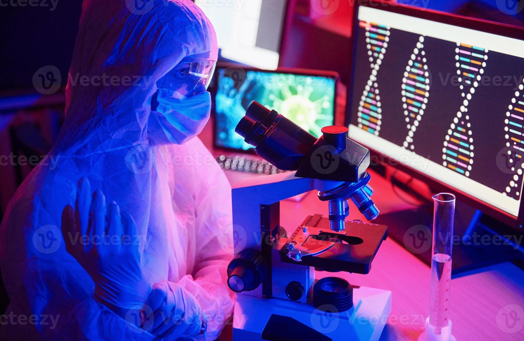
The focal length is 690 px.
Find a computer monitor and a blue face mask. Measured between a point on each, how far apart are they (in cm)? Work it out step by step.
Computer monitor: at (273, 95), depth: about 168.8 cm
Blue face mask: at (183, 115), depth: about 120.9 cm
Gap in the image plane: about 18.7 cm
Depth gap = 168.8 - 120.9 = 47.9 cm
Total distance = sqrt(gap in the image plane^2 + depth gap^2) = sqrt(18.7^2 + 47.9^2) = 51.4 cm
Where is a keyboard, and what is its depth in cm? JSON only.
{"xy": [247, 165], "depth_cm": 170.1}
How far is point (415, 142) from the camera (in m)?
1.428
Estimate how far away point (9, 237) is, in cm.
116.7
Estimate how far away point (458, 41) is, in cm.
128.5
